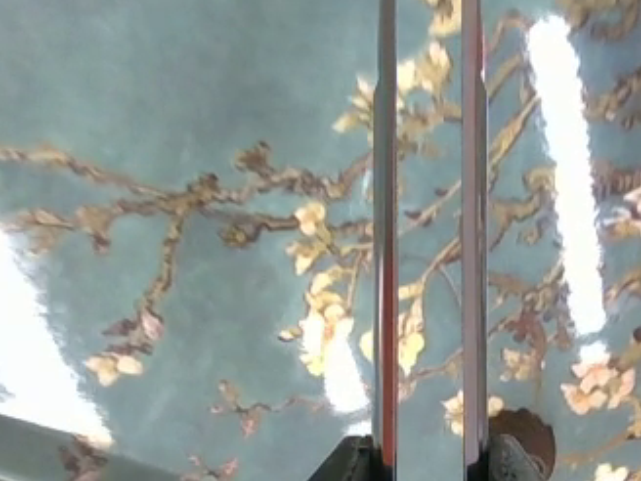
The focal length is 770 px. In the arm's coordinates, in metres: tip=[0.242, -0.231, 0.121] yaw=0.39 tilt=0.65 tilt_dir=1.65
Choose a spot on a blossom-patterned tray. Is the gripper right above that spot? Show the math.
Blossom-patterned tray: pixel (83, 247)
Going straight down, the gripper lands at: (361, 338)
Gap right in the image: about -0.080 m
Gap up in the image: about 0.031 m
Image right, in the arm's axes = (cos(yaw), sin(yaw)) = (cos(0.39), sin(0.39)) = (0.925, 0.380)
Image up, in the arm's axes = (-sin(yaw), cos(yaw)) = (-0.380, 0.925)
Move = gap right * image right + gap up * image up = -0.080 * (0.925, 0.380) + 0.031 * (-0.380, 0.925) = (-0.086, -0.002) m
New position = tip + move = (0.242, -0.231) + (-0.086, -0.002) = (0.156, -0.233) m
Length of the move = sqrt((-0.086)^2 + (-0.002)^2) = 0.086 m
Lined up (within 0.02 m)? 0.086 >= 0.02, so no
